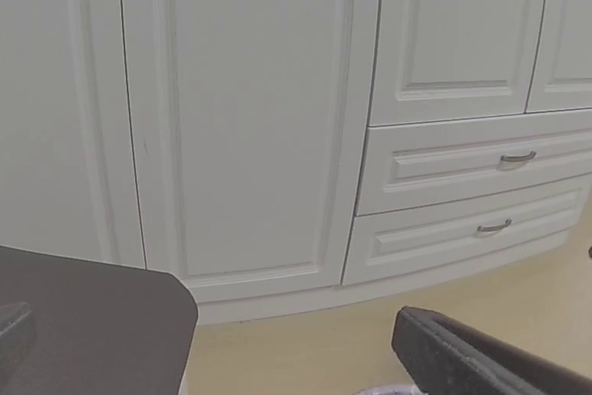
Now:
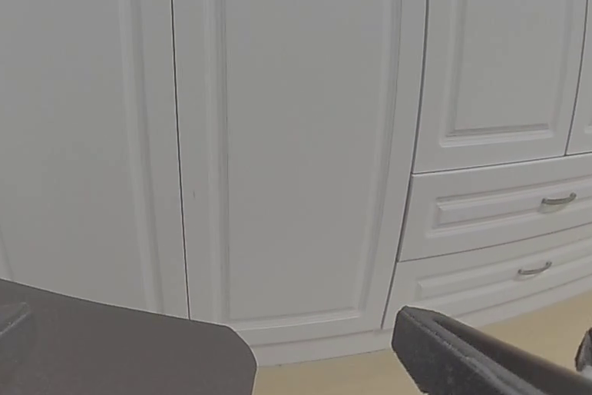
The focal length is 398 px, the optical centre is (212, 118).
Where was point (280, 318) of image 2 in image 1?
[238, 274]
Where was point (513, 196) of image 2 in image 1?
[471, 152]
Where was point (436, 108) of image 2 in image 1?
[392, 60]
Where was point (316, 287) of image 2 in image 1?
[273, 242]
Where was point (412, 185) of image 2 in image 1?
[368, 138]
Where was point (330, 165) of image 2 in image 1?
[284, 117]
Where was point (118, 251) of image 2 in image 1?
[72, 208]
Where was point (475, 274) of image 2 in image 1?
[434, 230]
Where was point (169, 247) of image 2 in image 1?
[122, 202]
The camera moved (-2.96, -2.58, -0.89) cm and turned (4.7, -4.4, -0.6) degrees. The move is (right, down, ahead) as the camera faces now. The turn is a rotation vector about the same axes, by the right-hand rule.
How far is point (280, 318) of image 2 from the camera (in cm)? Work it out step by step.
Match in image 1: (238, 274)
Lens distortion: too large to triangulate
Depth by eye ≈ 72.7 cm
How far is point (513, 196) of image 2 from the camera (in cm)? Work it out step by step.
Match in image 1: (471, 152)
Lens distortion: too large to triangulate
Depth by eye ≈ 67.4 cm
